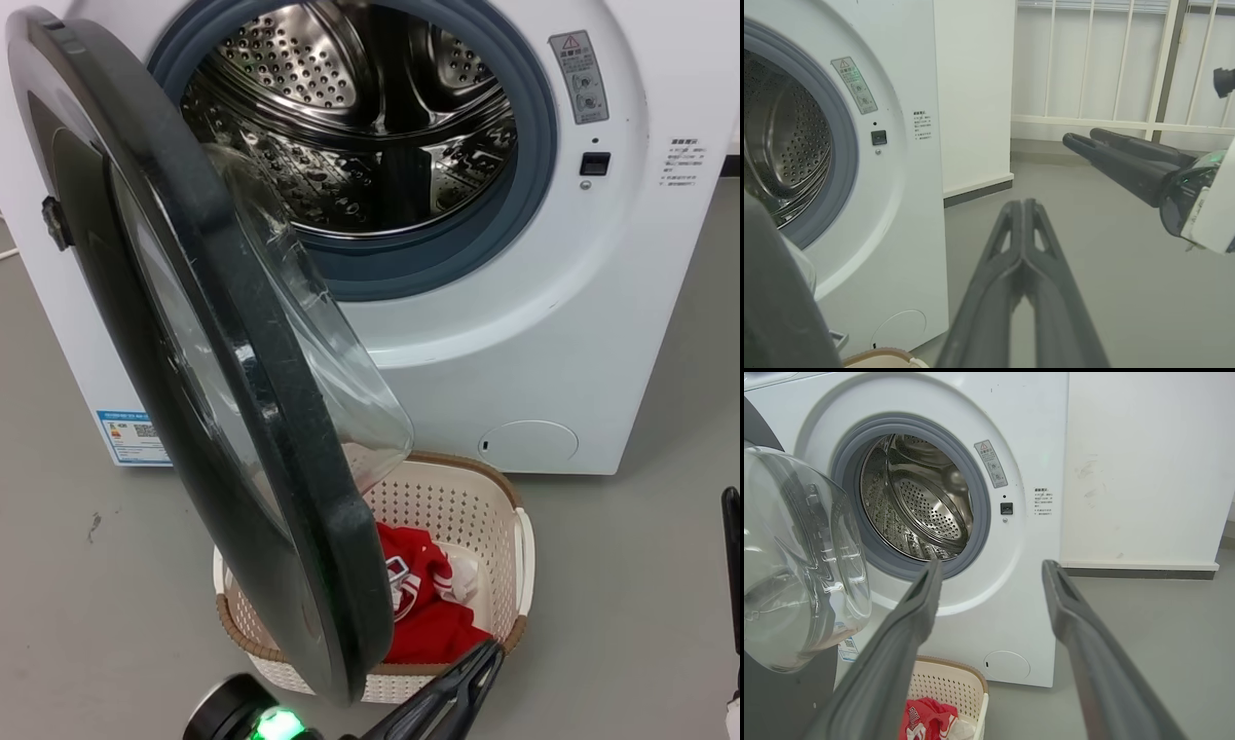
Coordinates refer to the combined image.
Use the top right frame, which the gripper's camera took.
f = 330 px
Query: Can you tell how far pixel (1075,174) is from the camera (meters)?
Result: Roughly 1.697 m.
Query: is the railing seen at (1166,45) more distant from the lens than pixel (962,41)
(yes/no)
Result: Yes
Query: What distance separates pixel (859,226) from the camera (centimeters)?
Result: Pixel (859,226) sits about 56.5 cm away.
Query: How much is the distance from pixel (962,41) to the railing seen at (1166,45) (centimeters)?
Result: Roughly 125.0 cm.
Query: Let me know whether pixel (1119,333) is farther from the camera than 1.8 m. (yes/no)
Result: No
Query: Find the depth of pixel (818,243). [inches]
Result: 21.1 in from the camera.
